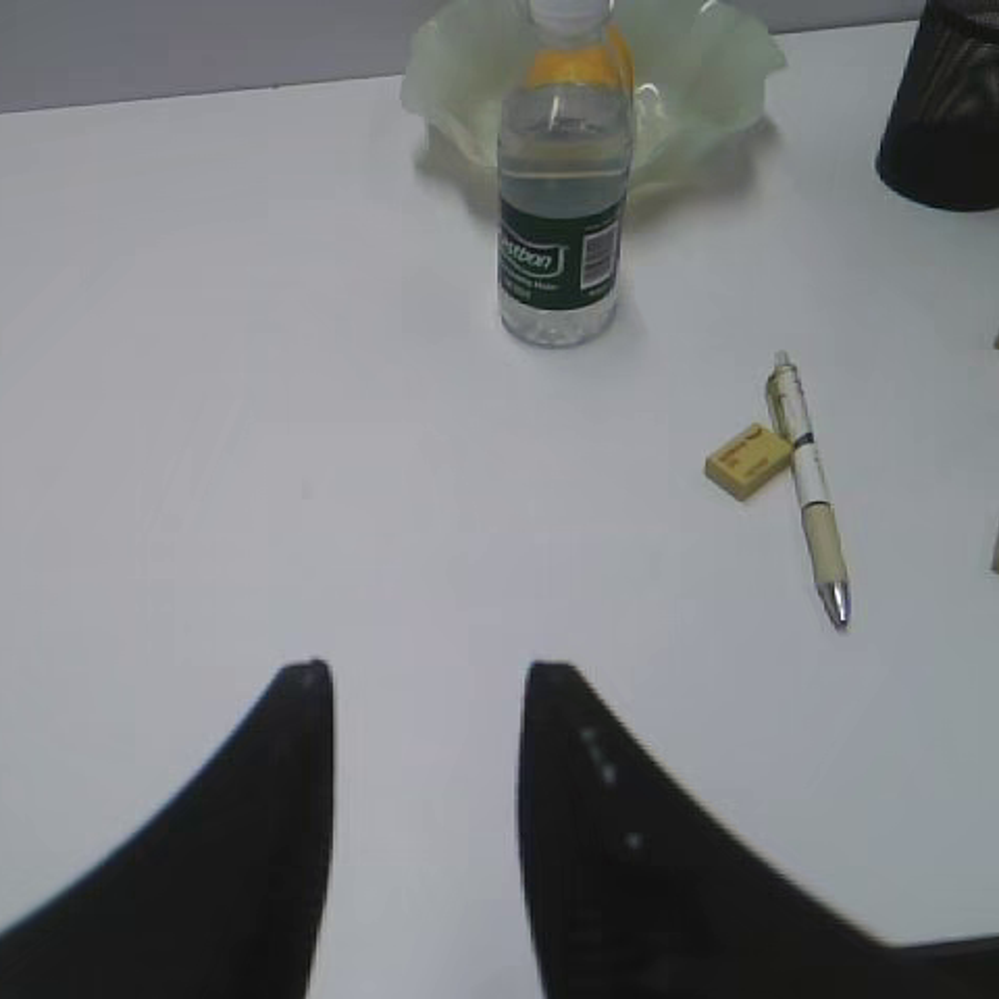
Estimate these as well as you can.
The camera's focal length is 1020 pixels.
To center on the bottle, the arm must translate right.
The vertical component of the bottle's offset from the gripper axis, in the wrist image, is 4.9 centimeters up.
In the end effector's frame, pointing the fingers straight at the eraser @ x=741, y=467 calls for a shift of 13.9 centimeters to the right and 8.4 centimeters down.
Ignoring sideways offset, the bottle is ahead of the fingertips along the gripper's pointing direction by 34.8 centimeters.
